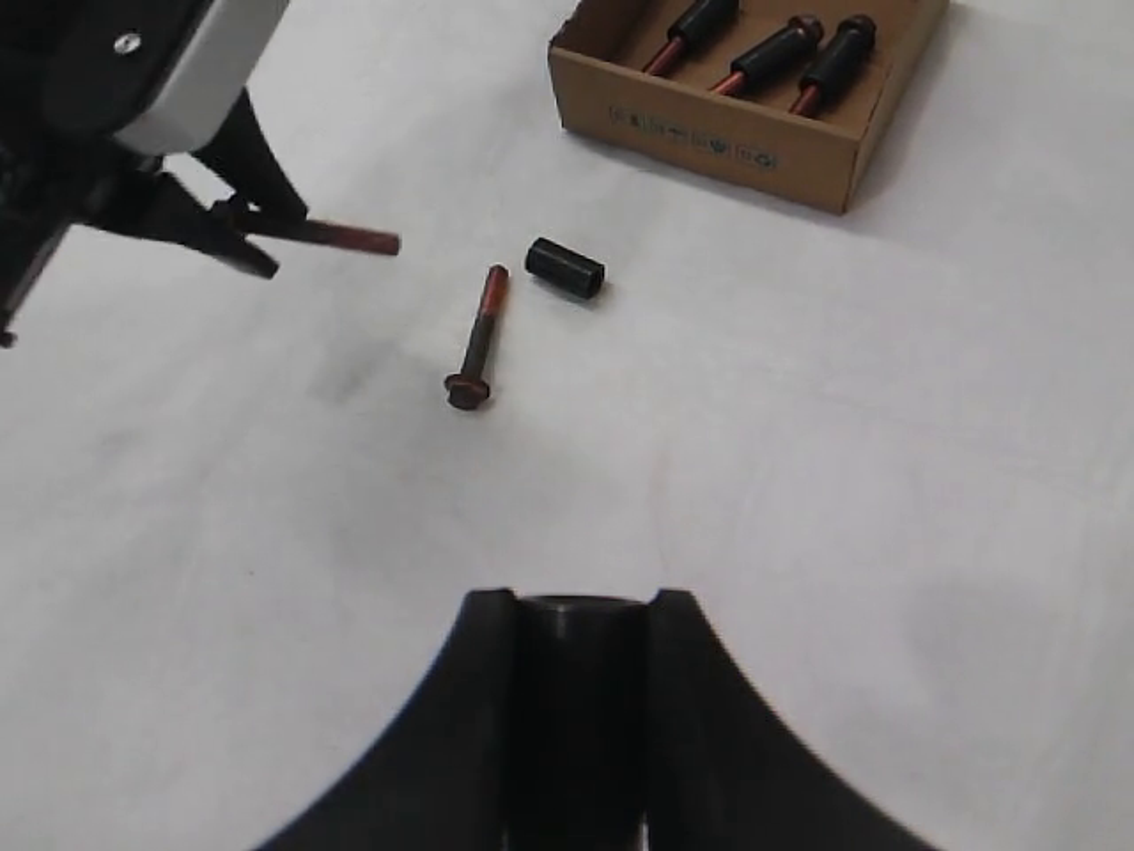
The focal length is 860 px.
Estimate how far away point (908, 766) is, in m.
0.29
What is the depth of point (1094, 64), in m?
0.39
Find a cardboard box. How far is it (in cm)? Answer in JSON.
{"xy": [727, 144], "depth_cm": 38.0}
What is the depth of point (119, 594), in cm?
35.4
